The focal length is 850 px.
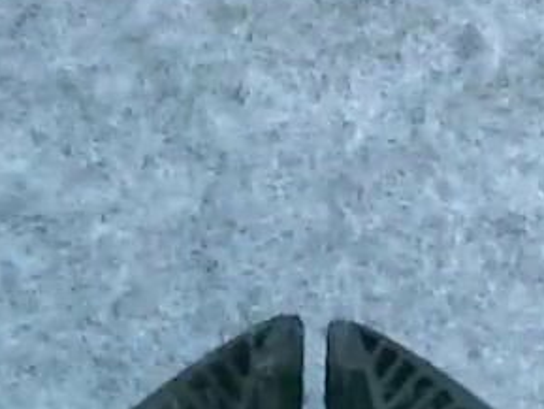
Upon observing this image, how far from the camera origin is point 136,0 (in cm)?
15.4

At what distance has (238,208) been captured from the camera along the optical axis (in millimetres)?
146

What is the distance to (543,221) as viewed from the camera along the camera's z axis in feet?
0.441

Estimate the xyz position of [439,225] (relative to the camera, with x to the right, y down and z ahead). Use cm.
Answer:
(2.7, 0.3, 13.8)

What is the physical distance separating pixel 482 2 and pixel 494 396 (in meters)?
0.066

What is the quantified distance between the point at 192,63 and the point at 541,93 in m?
0.060

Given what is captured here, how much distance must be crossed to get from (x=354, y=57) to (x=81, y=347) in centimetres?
6.6

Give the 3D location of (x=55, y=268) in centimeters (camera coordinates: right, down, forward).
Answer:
(-3.5, 1.0, 14.9)

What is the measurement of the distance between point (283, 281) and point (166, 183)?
1.00 inches

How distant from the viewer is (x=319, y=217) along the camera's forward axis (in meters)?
0.143

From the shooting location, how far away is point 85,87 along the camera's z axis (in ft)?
0.499

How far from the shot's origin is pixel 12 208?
15.2cm

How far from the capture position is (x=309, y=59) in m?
0.147

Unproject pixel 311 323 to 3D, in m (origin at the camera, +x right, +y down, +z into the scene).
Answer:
(0.006, 0.019, 0.141)

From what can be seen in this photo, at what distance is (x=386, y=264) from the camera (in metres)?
0.139

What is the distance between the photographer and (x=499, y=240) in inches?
5.34

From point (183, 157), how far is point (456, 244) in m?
0.048

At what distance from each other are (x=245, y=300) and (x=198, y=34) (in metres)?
0.047
